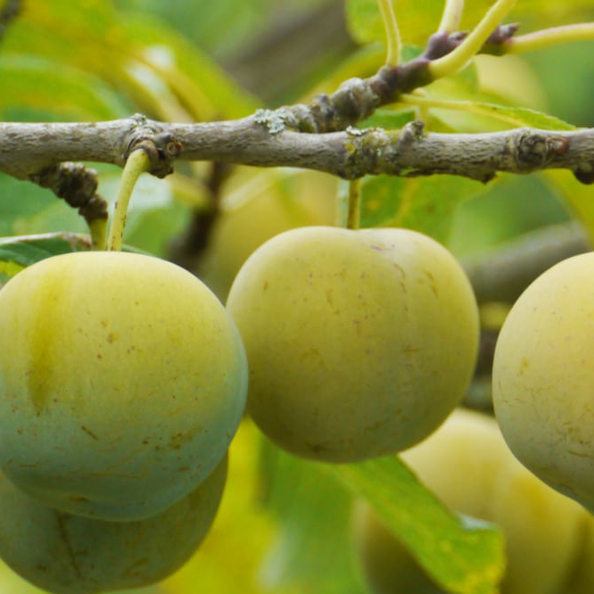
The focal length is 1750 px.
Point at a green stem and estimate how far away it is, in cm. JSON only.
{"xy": [123, 196], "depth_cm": 26.3}
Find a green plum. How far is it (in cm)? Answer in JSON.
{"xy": [109, 382], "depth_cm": 24.4}
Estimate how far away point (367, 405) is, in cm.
27.9
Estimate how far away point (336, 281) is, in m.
0.279
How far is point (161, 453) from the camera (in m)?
0.248
